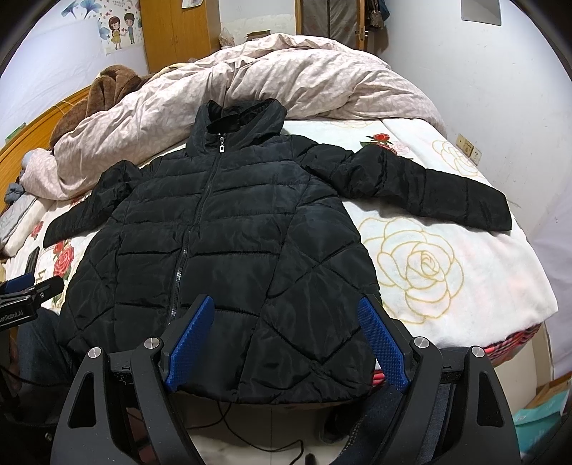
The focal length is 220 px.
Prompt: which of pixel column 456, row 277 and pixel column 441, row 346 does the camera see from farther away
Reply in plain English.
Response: Seen from the camera, of pixel column 456, row 277 and pixel column 441, row 346 the further one is pixel column 456, row 277.

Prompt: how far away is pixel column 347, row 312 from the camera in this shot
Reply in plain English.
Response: In this image, the depth of pixel column 347, row 312 is roughly 221 mm.

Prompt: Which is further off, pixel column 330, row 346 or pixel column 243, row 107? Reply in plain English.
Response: Of pixel column 330, row 346 and pixel column 243, row 107, the more remote from the camera is pixel column 243, row 107.

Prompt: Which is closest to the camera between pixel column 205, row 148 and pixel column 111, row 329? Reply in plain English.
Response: Of pixel column 205, row 148 and pixel column 111, row 329, nearest the camera position is pixel column 111, row 329.

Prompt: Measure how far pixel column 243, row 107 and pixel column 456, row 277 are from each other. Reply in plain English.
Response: The vector from pixel column 243, row 107 to pixel column 456, row 277 has a length of 719 mm.

